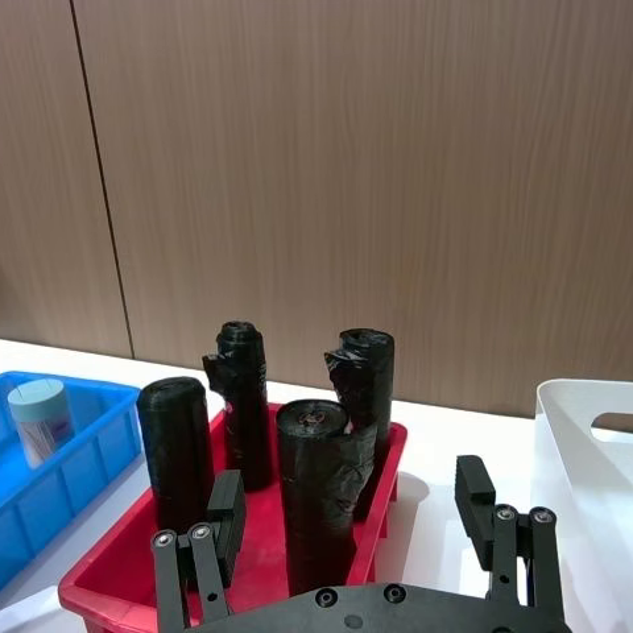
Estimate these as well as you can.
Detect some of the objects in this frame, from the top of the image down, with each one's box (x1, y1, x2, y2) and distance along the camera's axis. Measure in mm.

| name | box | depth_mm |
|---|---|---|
| black plastic bag roll | [203, 322, 273, 491] | 440 |
| black plastic bag roll | [324, 328, 394, 517] | 408 |
| black plastic bag roll | [137, 377, 214, 534] | 335 |
| gray round lid | [7, 378, 67, 423] | 489 |
| black plastic bag roll | [276, 400, 376, 596] | 299 |
| red plastic tray | [58, 413, 407, 633] | 343 |

